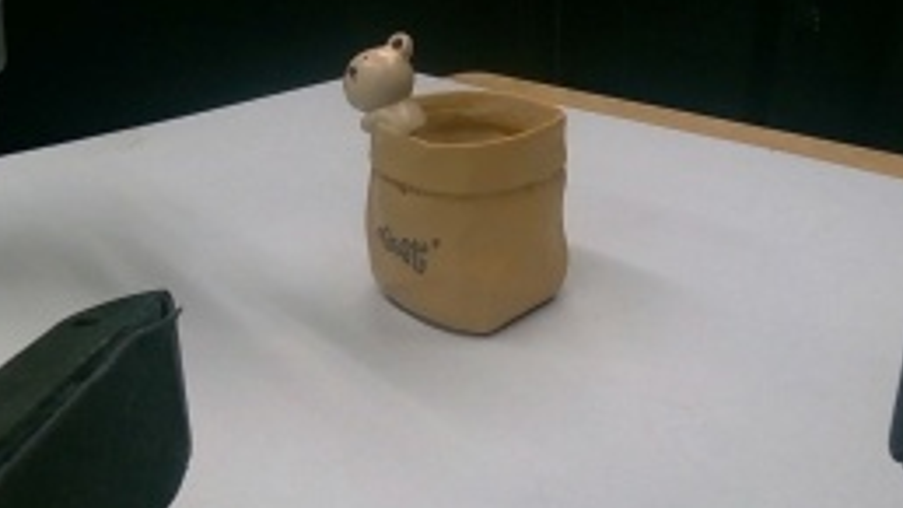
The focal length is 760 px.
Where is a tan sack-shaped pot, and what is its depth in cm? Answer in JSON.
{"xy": [467, 239], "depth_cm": 27.9}
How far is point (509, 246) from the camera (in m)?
0.28
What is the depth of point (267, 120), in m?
0.60
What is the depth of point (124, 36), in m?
1.03
